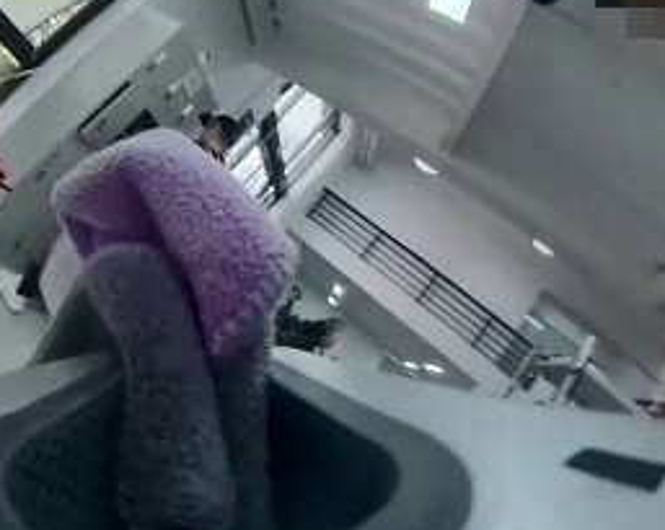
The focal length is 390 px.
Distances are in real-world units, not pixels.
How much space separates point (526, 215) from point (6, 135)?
363.0cm

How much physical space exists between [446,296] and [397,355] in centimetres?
218.7

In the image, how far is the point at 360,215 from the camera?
8.743 meters

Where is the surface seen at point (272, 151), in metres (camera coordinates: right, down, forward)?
(-0.876, -1.763, 5.954)

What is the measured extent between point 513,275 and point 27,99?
28.923 ft

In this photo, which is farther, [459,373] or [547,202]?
[459,373]

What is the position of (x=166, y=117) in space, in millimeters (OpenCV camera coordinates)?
(-1074, -970, 2309)

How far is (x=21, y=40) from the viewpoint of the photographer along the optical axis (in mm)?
1575

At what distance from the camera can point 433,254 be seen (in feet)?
28.214

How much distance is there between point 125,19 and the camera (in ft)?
6.104

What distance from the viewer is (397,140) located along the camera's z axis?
317.6 cm

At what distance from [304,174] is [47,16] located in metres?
6.292

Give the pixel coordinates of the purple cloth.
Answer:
(182, 226)

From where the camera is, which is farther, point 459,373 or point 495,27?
point 459,373

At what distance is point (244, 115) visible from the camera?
399.2 cm

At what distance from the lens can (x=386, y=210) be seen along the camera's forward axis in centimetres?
873.5

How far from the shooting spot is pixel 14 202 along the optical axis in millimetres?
1668

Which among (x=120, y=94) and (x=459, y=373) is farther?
(x=459, y=373)
